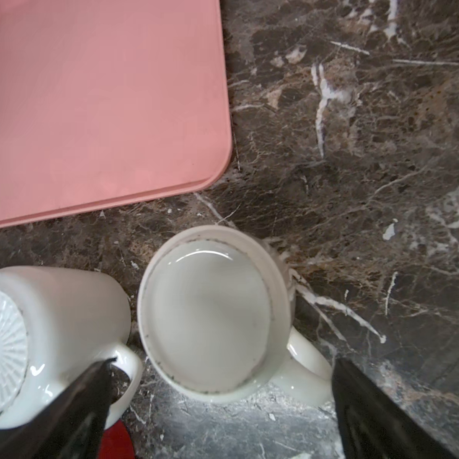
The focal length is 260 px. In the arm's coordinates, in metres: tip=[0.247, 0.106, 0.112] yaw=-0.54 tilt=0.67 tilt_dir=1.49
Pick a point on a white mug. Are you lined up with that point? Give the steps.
White mug: at (41, 321)
Going straight down, the gripper lands at: (237, 349)
Gap right in the image ≈ -0.117 m
Gap up in the image ≈ 0.007 m
Image right, in the arm's axes = (cos(yaw), sin(yaw)) = (cos(-0.54), sin(-0.54)) = (0.858, -0.514)
Image up, in the arm's axes = (-sin(yaw), cos(yaw)) = (0.514, 0.858)
Move = gap right × image right + gap up × image up = -0.117 × (0.858, -0.514) + 0.007 × (0.514, 0.858) = (-0.097, 0.066) m
Goal = tip + move = (0.247, 0.106) + (-0.097, 0.066) = (0.150, 0.172) m
Distance to move = √((-0.097)² + 0.066²) = 0.117 m
Lined up (within 0.02 m)? 0.117 ≥ 0.02, so no
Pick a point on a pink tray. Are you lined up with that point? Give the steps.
Pink tray: at (87, 121)
Going straight down, the gripper lands at: (237, 349)
Gap right in the image ≈ -0.175 m
Gap up in the image ≈ 0.171 m
Image right, in the arm's axes = (cos(yaw), sin(yaw)) = (cos(-0.54), sin(-0.54)) = (0.858, -0.514)
Image up, in the arm's axes = (-sin(yaw), cos(yaw)) = (0.514, 0.858)
Move = gap right × image right + gap up × image up = -0.175 × (0.858, -0.514) + 0.171 × (0.514, 0.858) = (-0.062, 0.237) m
Goal = tip + move = (0.247, 0.106) + (-0.062, 0.237) = (0.185, 0.343) m
Distance to move = √((-0.062)² + 0.237²) = 0.245 m
Lined up (within 0.02 m)? 0.245 ≥ 0.02, so no
